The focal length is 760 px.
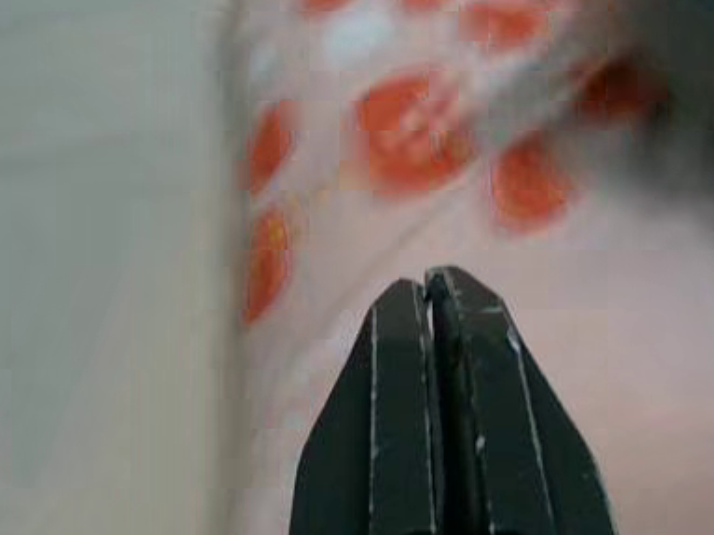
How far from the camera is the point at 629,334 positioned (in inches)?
12.51

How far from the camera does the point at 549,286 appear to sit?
33.1cm

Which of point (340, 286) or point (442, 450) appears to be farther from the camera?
point (340, 286)

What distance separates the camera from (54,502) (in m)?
0.464

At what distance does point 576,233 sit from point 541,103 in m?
0.085

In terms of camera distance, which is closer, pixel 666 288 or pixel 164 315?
pixel 666 288

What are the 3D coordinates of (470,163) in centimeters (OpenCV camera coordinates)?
(5.7, -5.2, 37.3)

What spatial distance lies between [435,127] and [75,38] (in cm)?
57.0

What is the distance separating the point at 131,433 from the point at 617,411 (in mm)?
306

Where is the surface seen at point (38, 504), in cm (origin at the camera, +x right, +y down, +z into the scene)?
(-19.2, 14.2, 46.6)

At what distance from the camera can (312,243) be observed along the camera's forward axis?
0.380m

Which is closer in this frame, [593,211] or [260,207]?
[593,211]

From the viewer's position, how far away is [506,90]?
15.84 inches

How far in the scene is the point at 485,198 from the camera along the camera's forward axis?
358mm

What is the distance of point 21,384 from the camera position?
52.6cm

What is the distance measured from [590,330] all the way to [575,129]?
11.3 centimetres

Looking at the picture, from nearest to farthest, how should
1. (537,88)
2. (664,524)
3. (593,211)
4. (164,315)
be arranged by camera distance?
(664,524), (593,211), (537,88), (164,315)

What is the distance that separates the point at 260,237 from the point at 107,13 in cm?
54.3

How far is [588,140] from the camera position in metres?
0.372

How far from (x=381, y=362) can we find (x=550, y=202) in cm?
28.7

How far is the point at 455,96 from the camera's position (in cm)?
40.7

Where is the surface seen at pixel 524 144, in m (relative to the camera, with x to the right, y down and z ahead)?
(0.084, -0.062, 0.374)

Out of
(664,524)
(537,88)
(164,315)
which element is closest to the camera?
(664,524)
